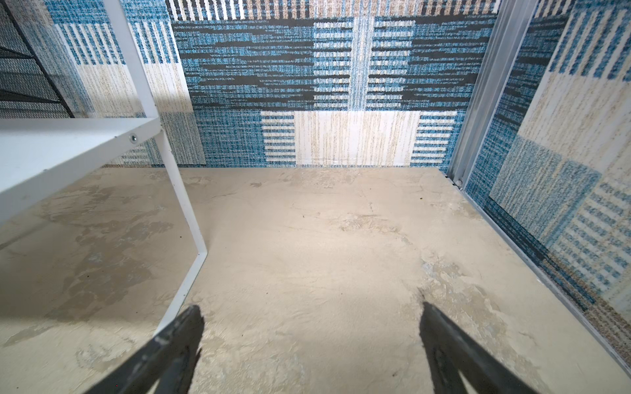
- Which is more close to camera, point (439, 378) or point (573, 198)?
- Point (439, 378).
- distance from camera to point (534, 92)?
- Roughly 32.6 cm.
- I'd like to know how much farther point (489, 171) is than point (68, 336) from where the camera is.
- Roughly 20.7 cm.
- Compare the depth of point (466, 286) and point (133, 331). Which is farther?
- Point (466, 286).
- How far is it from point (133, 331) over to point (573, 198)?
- Roughly 51.1 cm.
